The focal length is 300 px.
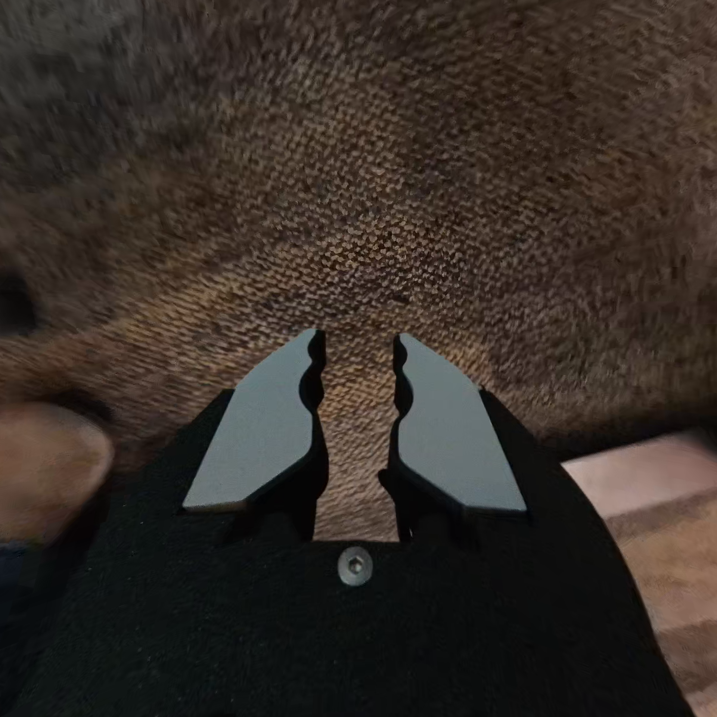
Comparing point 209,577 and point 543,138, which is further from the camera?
point 543,138

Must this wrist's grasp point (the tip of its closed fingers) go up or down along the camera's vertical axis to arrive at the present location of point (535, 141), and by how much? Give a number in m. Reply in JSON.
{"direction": "up", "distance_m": 0.162}

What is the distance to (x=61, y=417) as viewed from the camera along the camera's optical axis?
0.275 meters

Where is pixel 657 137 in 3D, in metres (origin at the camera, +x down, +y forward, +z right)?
(-0.176, 0.240, 0.238)

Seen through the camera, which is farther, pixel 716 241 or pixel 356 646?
pixel 716 241

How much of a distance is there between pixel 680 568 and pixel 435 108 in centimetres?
56.3

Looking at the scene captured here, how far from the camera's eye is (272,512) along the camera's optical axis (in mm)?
64

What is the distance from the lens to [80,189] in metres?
0.242

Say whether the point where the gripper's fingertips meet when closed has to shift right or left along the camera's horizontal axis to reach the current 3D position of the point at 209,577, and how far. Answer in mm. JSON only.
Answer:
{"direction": "left", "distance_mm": 24}

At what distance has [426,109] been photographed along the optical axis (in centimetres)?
23.3

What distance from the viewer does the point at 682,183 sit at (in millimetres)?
249

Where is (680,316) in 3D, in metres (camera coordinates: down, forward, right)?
(-0.039, 0.278, 0.298)

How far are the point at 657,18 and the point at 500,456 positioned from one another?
35.9 cm

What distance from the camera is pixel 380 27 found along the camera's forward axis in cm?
21.9

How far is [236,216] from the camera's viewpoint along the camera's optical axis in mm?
251

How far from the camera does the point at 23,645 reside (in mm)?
233

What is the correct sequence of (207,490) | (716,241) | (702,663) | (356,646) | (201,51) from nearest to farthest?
(356,646), (207,490), (201,51), (716,241), (702,663)

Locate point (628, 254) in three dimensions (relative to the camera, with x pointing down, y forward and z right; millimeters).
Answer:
(-91, 264, 236)

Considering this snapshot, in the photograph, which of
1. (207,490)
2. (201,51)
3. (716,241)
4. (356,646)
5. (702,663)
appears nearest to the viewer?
(356,646)

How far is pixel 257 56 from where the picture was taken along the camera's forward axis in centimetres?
22.2

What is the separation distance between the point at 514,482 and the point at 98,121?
1.161 ft

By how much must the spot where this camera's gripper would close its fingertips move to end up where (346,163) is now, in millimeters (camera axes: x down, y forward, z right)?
(-147, 99, -10)

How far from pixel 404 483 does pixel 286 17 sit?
0.317 meters

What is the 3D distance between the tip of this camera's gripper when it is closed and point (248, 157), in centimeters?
19.9

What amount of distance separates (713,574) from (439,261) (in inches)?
19.82

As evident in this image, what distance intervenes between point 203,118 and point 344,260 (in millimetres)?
149
